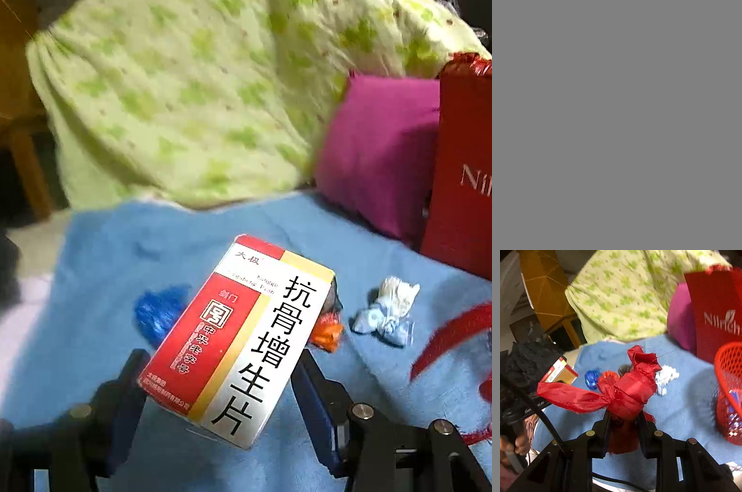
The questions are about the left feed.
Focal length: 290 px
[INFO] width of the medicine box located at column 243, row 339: 0.046 meters.
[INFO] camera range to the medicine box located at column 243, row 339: 0.103 meters.
